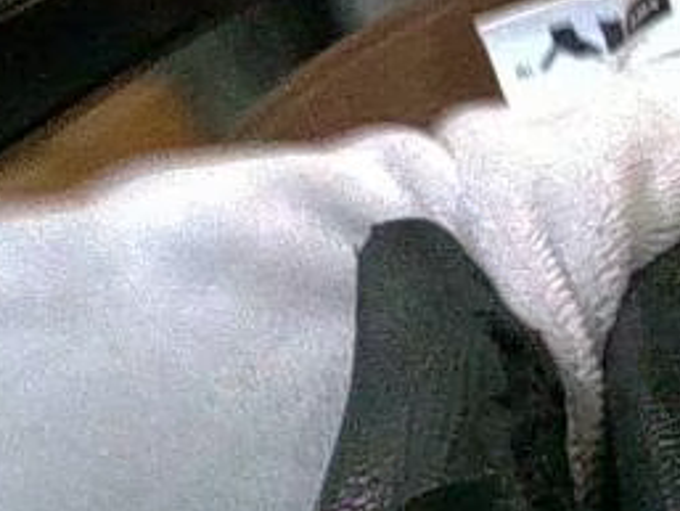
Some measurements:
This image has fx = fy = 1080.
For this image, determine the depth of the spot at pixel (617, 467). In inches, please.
2.7 inches
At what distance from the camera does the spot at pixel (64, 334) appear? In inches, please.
4.3 inches
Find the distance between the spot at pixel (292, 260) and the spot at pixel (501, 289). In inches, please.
1.1 inches
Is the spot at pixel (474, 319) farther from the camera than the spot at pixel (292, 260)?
No
